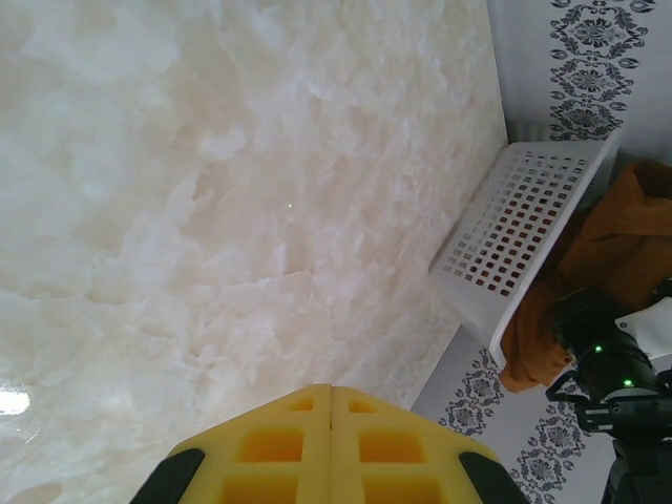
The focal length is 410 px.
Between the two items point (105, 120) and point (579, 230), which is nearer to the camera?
point (105, 120)

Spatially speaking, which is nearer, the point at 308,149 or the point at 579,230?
the point at 308,149

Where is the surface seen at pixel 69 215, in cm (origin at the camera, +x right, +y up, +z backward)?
(-10.1, 1.5, -15.9)

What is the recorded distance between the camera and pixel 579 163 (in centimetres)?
40.9

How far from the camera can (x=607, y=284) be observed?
44.3cm

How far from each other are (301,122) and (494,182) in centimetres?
31.2

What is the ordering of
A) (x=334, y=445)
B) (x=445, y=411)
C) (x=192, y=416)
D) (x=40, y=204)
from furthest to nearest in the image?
(x=445, y=411) → (x=192, y=416) → (x=40, y=204) → (x=334, y=445)

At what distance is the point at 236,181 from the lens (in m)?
0.21

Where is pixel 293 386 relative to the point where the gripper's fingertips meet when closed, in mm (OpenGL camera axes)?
(-31, -79, -261)

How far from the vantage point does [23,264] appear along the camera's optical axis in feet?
0.51

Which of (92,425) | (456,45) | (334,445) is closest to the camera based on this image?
(334,445)

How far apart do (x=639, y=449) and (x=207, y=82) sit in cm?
42.8

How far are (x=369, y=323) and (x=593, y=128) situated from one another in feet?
1.04

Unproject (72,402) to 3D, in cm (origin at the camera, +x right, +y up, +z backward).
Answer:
(-12.3, -7.1, -19.6)

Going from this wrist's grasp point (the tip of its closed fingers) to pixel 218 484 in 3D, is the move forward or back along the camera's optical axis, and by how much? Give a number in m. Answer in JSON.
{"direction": "back", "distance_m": 0.036}

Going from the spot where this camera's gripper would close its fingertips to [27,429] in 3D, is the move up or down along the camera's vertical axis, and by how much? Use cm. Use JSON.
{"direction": "down", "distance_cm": 4.5}

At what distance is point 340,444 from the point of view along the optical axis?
0.217 ft

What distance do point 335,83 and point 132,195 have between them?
0.425 feet

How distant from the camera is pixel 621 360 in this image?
1.230 feet

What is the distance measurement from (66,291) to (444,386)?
27.39 inches

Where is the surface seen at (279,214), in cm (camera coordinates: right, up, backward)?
(-3.0, 2.5, -24.9)

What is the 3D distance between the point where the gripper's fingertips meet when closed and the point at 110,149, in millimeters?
133

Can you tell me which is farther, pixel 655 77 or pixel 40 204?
pixel 655 77

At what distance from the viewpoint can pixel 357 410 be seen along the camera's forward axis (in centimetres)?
8.1

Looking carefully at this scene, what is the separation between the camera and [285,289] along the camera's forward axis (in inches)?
11.23

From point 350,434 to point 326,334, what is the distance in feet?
0.95

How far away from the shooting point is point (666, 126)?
38.0 centimetres
